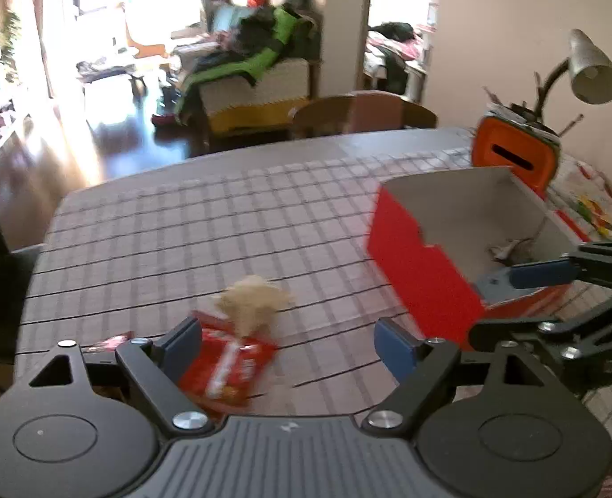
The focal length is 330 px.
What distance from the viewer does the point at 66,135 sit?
2530 mm

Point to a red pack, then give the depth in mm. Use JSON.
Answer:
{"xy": [226, 365], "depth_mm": 305}

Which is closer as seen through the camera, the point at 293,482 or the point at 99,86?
the point at 293,482

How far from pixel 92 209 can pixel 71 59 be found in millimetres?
4301

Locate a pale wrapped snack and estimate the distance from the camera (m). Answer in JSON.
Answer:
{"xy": [252, 302], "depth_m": 0.351}

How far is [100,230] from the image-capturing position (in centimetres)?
47.1

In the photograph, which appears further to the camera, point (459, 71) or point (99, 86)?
point (99, 86)

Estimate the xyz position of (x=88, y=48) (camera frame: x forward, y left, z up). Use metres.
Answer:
(3.025, 2.764, 2.584)

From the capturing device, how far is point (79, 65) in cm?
253.6

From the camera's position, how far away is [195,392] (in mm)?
279

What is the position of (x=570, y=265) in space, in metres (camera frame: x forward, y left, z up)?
(0.185, -0.193, -0.013)

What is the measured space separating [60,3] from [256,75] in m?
3.616

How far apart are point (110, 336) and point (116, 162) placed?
228.3 cm

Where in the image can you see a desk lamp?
[590, 66]

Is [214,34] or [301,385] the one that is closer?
[301,385]

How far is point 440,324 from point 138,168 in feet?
7.503

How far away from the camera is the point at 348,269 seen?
0.450 metres

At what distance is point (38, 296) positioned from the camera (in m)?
0.366

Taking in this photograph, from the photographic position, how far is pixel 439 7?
1.021 metres

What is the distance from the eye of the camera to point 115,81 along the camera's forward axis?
292.7 cm
